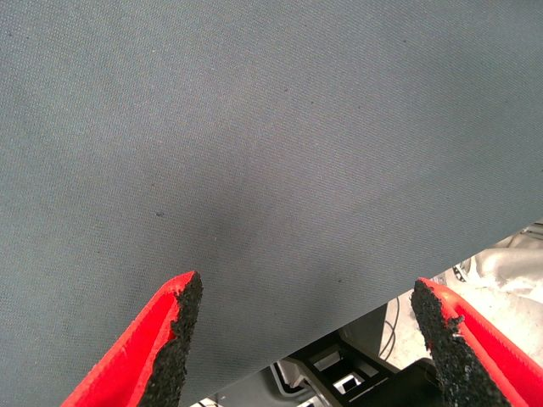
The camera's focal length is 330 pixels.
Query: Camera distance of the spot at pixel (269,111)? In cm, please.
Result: About 14.4 centimetres
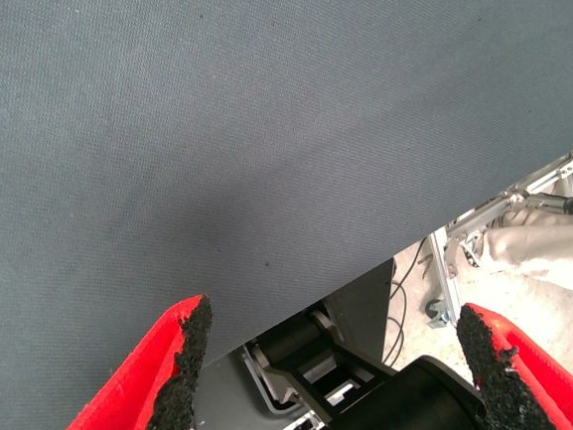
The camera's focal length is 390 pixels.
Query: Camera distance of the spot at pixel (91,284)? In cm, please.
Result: About 12.5 centimetres
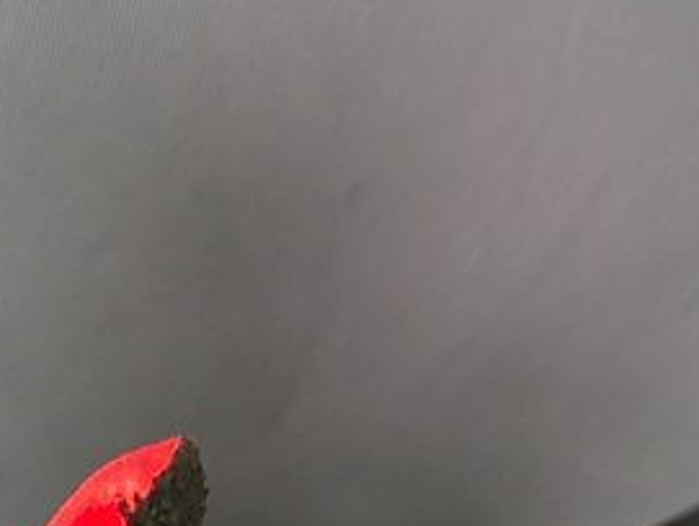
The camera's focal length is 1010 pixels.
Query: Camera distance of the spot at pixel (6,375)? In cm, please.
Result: About 16.6 centimetres
